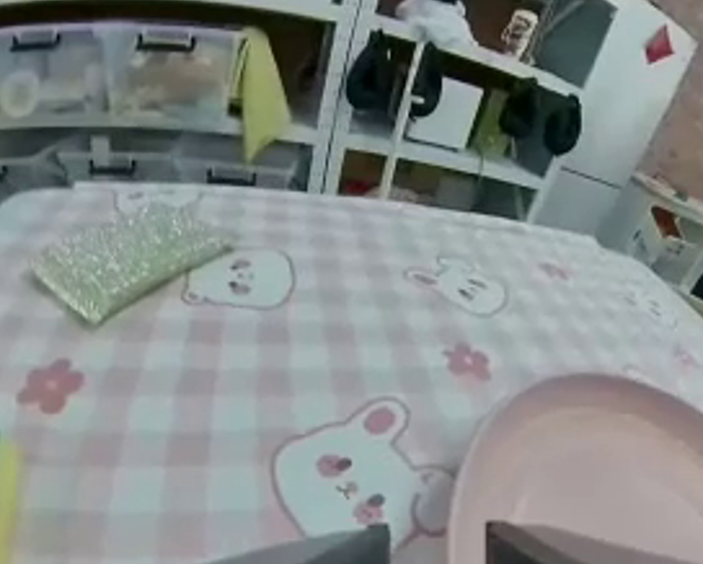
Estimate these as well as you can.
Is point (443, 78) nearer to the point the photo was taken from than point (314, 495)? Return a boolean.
false
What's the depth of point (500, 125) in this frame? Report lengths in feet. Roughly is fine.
5
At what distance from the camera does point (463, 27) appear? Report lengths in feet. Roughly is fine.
4
